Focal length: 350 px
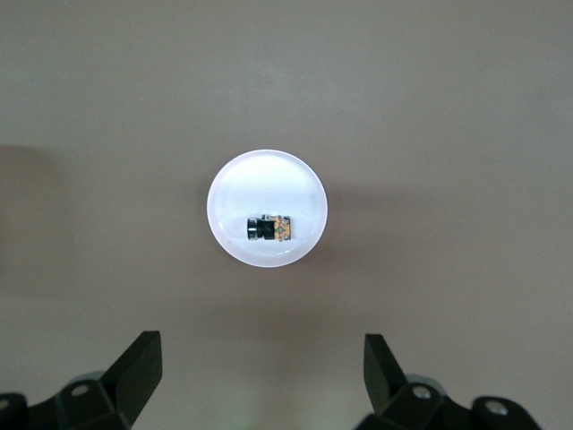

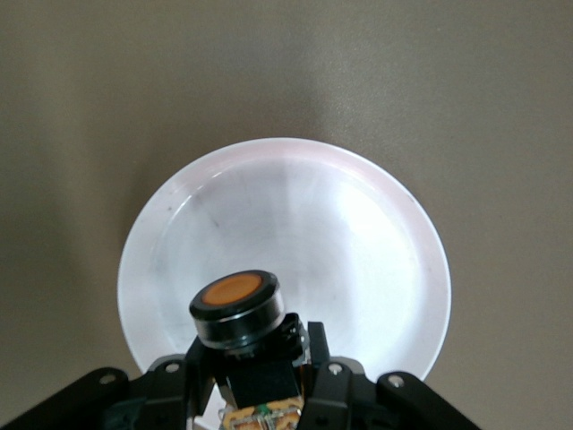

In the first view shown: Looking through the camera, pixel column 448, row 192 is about 53.4 centimeters away.
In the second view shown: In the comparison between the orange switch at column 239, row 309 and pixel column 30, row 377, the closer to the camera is the orange switch at column 239, row 309.
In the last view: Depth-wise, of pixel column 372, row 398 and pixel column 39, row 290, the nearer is pixel column 372, row 398.
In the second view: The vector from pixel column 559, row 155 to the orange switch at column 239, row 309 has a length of 19.0 centimeters.
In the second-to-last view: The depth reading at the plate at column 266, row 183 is 53.6 centimeters.
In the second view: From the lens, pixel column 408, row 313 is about 20.3 centimeters away.
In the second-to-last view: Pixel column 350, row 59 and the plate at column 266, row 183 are 21.7 centimeters apart.
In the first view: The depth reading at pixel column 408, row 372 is 60.0 centimeters.
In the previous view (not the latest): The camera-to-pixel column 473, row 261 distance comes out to 55.7 centimeters.
